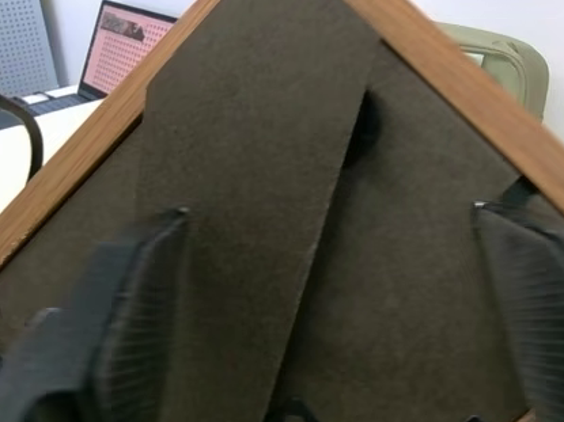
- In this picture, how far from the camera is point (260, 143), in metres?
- 0.108 metres
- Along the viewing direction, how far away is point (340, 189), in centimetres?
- 10.9 centimetres
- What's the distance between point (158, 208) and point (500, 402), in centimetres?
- 7.8 centimetres
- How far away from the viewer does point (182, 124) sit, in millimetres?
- 113 millimetres
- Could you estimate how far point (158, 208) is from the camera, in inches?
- 4.5 inches
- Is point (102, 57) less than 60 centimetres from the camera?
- nope
